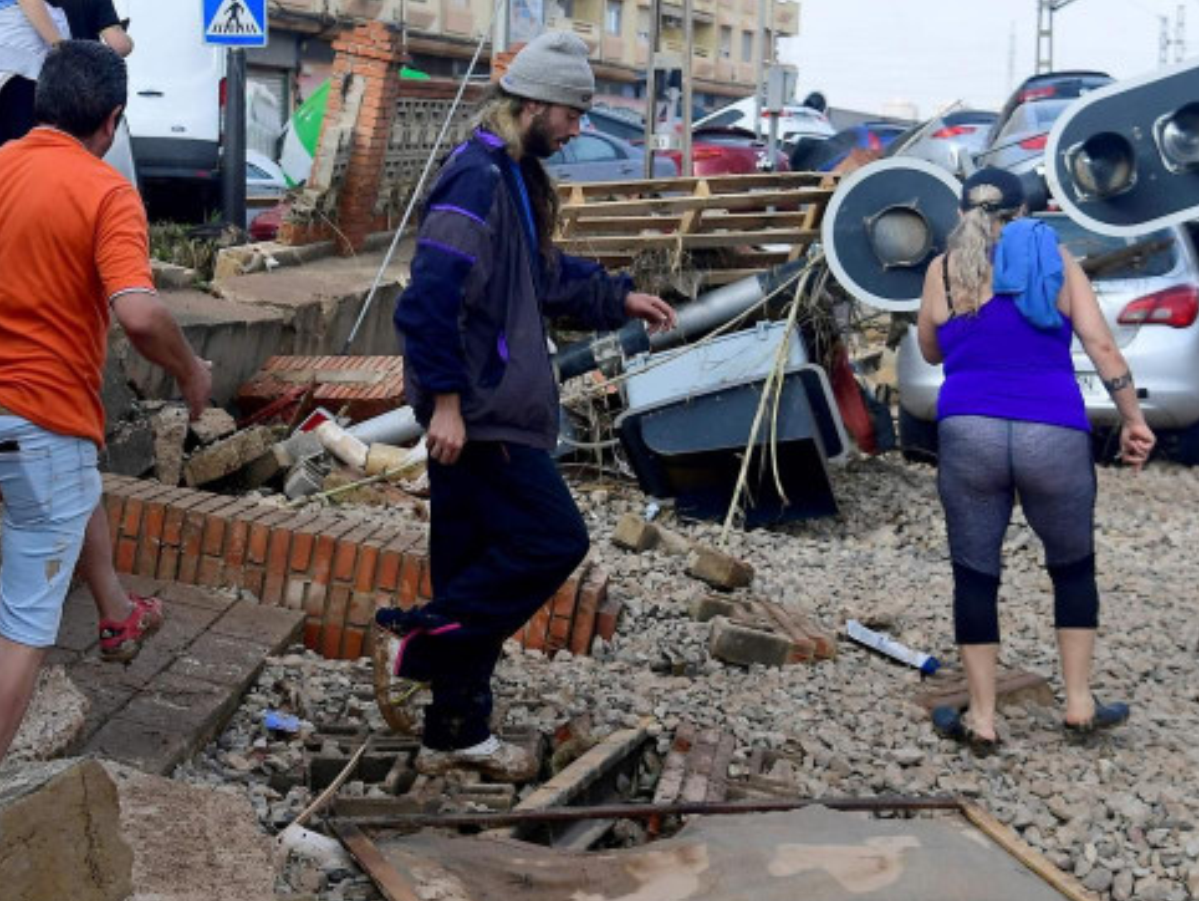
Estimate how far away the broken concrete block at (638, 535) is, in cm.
829.7
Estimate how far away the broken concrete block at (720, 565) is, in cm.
762.5
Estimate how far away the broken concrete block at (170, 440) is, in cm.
761.7
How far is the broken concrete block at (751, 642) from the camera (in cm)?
653.9
